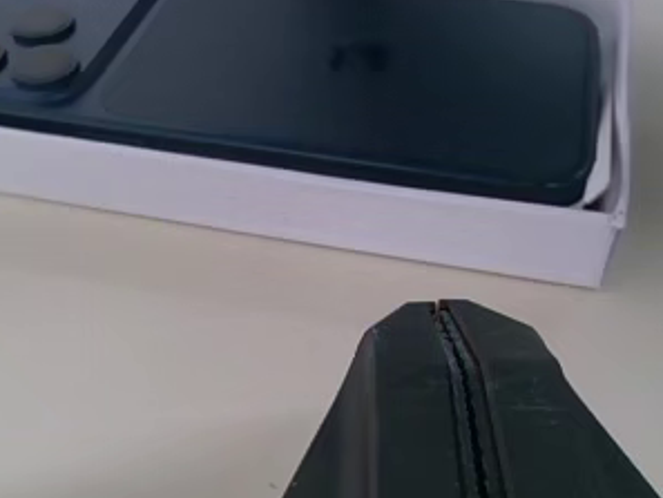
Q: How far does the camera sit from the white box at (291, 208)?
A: It's about 7 inches away.
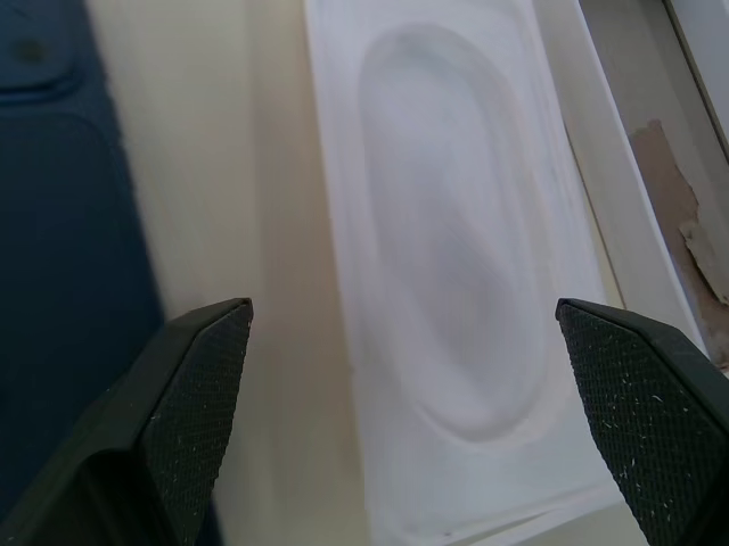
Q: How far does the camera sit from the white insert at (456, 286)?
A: It's about 5 inches away.
